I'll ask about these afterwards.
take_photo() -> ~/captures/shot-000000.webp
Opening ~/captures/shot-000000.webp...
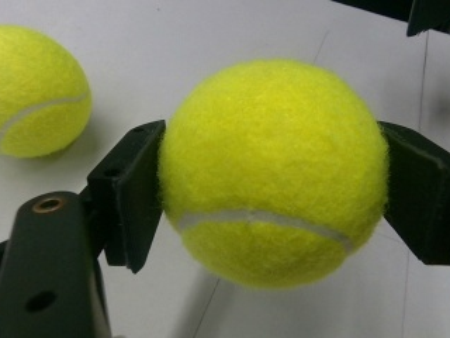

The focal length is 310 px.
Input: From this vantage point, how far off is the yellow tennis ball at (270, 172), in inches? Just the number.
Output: 2.4
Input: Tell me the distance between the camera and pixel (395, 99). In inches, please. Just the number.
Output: 9.3
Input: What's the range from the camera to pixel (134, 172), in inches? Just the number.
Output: 3.2
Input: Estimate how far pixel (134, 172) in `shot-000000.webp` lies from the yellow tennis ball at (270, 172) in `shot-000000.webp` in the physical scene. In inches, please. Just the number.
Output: 1.5
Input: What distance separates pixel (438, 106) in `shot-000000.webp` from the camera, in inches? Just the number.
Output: 9.2
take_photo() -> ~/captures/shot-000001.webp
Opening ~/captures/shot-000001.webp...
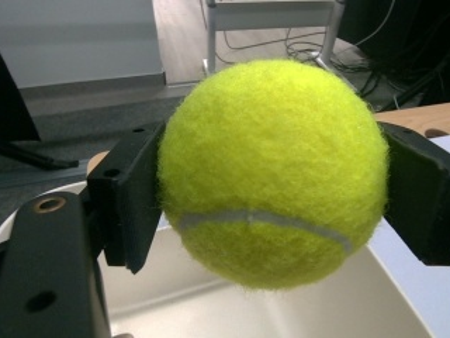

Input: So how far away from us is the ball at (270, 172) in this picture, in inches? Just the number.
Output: 2.8
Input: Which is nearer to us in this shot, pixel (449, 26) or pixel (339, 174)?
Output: pixel (339, 174)
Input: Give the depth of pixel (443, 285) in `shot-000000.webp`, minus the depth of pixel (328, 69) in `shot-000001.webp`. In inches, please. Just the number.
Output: -71.1
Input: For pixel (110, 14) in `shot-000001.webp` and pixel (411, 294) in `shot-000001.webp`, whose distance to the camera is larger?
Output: pixel (110, 14) in `shot-000001.webp`
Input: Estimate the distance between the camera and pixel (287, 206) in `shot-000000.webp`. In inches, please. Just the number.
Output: 2.4
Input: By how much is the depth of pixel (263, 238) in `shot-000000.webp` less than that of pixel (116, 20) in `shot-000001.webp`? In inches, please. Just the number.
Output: 54.0
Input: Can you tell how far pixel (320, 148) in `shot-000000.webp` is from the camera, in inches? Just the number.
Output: 2.4
